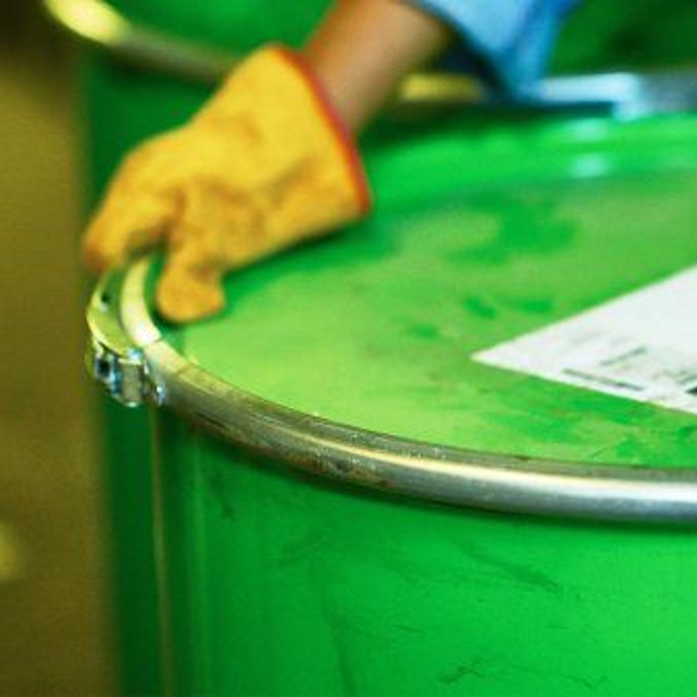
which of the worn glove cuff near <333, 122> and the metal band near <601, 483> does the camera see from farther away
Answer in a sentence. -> That's the worn glove cuff.
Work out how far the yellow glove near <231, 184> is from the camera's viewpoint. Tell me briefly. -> 5.3 feet or so.
